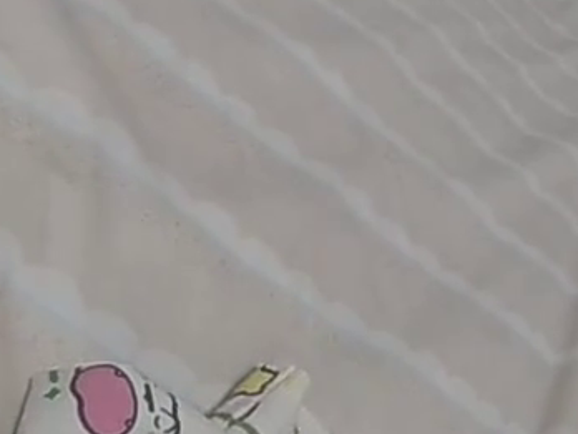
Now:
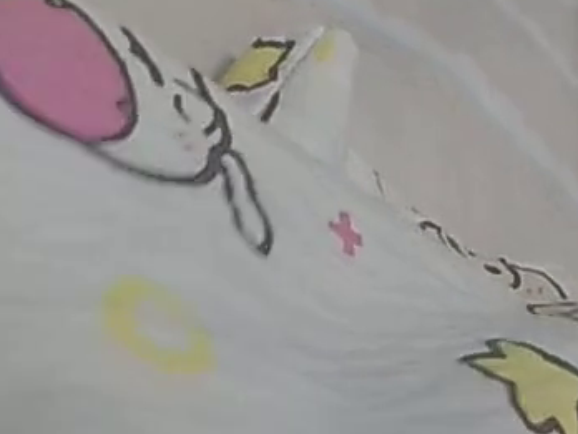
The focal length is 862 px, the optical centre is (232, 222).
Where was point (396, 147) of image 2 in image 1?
[353, 417]
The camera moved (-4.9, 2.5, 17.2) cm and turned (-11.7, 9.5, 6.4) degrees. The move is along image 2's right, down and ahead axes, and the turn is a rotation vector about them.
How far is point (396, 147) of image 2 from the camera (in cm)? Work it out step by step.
Match in image 1: (353, 417)
Lens distortion: small
Corrected for the turn = (353, 417) rotated by (11.7, -9.5, -6.4) degrees = (219, 230)
Shift in x = 219 − 396 = -177 px
Pixels from centre = 219 − 232 = -13 px
Depth = (focal length × move right − pixels from centre × move ahead) / shift = (862 × (-4.9) − (-13) × 17.2) / (-177) = (-4223.8 − (-223.6)) / (-177) = -4000.2 / (-177) = 22.6 cm
